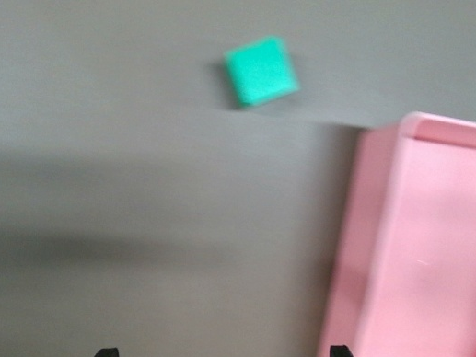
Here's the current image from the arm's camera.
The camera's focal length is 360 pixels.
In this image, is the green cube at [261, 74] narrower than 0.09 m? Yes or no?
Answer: Yes.
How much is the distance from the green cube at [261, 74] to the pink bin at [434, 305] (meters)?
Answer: Looks like 0.364 m.
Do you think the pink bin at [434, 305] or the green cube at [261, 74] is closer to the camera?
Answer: Closer: the green cube
